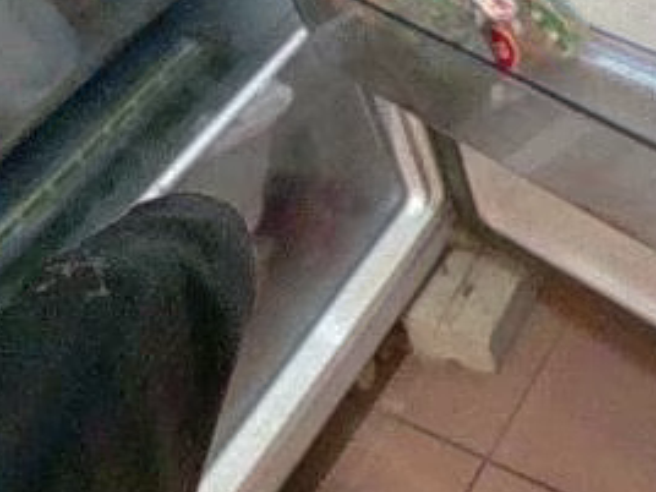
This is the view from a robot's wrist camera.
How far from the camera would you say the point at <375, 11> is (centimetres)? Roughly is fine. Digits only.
58
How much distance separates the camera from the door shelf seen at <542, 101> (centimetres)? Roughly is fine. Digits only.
54
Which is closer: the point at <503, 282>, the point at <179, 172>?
point at <179, 172>
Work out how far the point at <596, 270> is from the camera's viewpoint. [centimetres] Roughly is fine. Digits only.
85
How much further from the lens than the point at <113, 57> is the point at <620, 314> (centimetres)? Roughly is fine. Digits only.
17
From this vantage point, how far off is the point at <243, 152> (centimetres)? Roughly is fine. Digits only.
71
